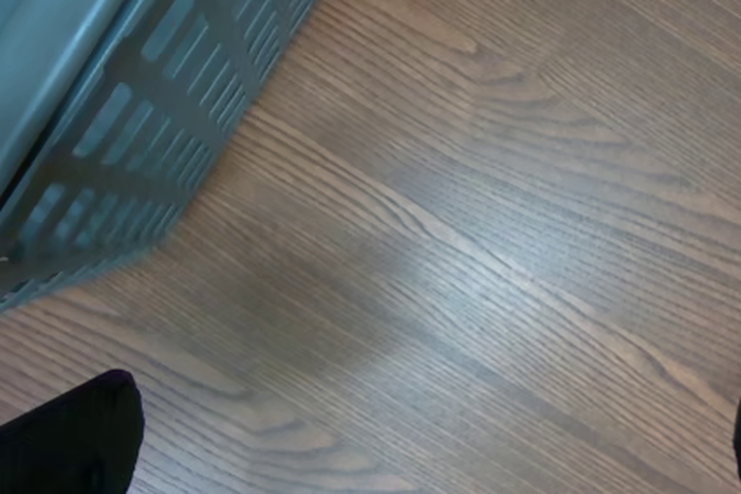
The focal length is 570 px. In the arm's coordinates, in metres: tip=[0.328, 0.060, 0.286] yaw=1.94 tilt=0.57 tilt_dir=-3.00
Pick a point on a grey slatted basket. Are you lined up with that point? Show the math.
Grey slatted basket: at (51, 169)
Going straight down, the gripper lands at: (364, 296)
Gap right in the picture ≈ -0.095 m
Gap up in the picture ≈ 0.049 m
Picture right, in the arm's axes = (cos(yaw), sin(yaw)) = (cos(1.94), sin(1.94)) = (-0.361, 0.933)
Picture up, in the arm's axes = (-sin(yaw), cos(yaw)) = (-0.933, -0.361)
Move = gap right × picture right + gap up × picture up = -0.095 × (-0.361, 0.933) + 0.049 × (-0.933, -0.361) = (-0.011, -0.106) m
New position = tip + move = (0.328, 0.060) + (-0.011, -0.106) = (0.317, -0.046) m
Length of the move = √((-0.011)² + (-0.106)²) = 0.107 m
Lined up (within 0.02 m)? 0.107 ≥ 0.02, so no
